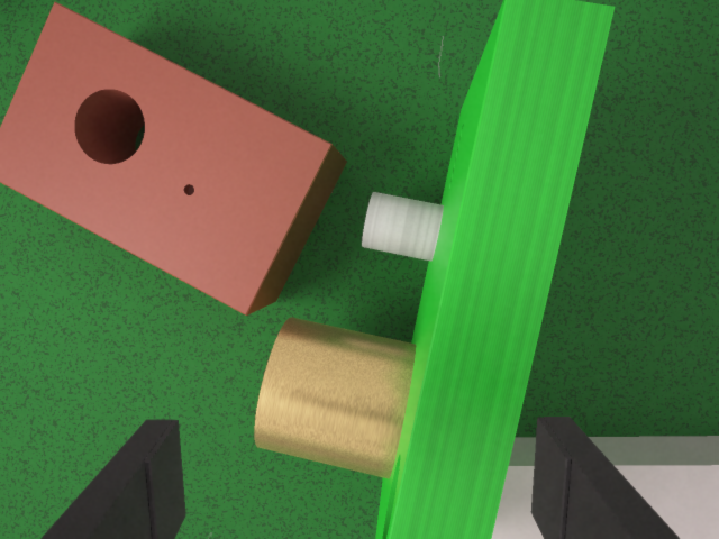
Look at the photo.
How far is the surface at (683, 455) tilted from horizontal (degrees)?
90 deg.
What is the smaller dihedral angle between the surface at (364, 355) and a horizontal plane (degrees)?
56 deg.
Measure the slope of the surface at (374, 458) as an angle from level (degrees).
28 deg.
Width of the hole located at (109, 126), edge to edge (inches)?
1.1 inches.
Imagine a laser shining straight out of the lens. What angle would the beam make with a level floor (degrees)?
83 deg.
